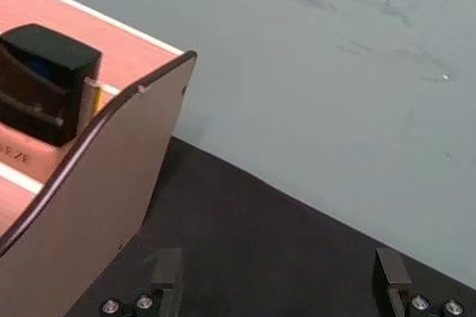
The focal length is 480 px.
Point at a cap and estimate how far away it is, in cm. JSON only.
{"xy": [42, 67], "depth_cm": 19.5}
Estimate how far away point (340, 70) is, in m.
0.398
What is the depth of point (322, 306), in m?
0.328
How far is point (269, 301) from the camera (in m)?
0.315
